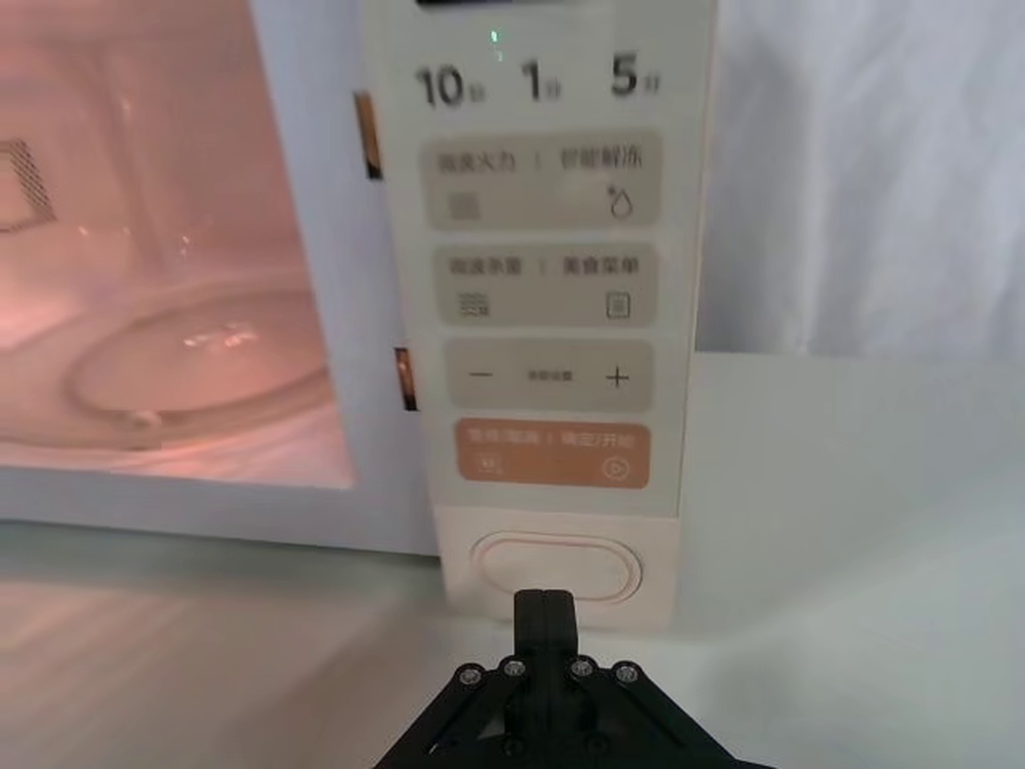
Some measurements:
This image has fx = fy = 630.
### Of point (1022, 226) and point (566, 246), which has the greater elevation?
point (566, 246)

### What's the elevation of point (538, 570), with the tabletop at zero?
1.6 inches

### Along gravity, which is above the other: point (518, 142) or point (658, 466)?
point (518, 142)

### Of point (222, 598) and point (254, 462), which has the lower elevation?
point (222, 598)

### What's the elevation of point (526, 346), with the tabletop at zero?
4.9 inches

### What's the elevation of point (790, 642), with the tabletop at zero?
0.0 inches

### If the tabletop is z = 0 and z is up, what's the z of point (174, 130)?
5.8 inches

